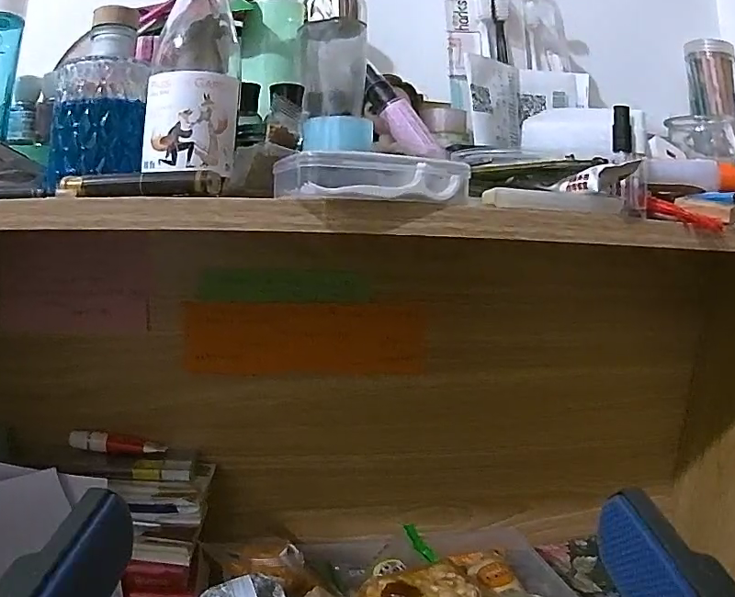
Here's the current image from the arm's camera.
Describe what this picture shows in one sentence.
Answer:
A wooden shelf unit with bottles, tubes and small containers crowded on the upper shelf, paper notes on the back panel, and books and packaged snacks below, with two dark blue gripper jaws at the bottom corners.
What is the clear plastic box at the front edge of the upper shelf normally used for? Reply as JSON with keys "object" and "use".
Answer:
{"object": "clear plastic box", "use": "storing small items"}
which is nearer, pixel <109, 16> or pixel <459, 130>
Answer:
Pixel <109, 16>.
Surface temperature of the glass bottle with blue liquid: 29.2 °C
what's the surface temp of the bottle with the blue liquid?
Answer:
The bottle with the blue liquid has a surface temperature of 29.2 °C.
